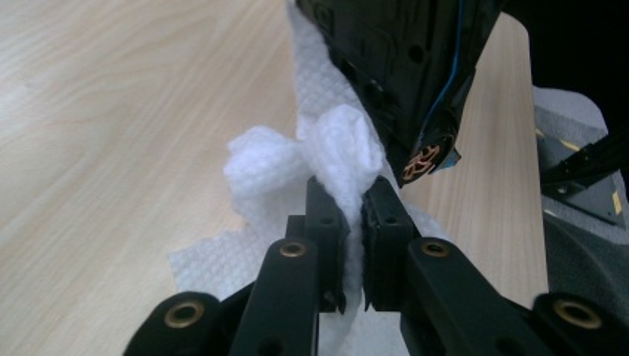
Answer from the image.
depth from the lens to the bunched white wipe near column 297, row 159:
108 mm
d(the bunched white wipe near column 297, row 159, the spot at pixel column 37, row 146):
125 mm
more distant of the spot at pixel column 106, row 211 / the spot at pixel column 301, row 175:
the spot at pixel column 106, row 211
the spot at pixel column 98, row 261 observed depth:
125 mm
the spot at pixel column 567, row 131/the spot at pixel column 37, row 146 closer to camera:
the spot at pixel column 37, row 146
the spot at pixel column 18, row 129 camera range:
147 mm
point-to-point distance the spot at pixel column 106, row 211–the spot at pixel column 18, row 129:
61 mm
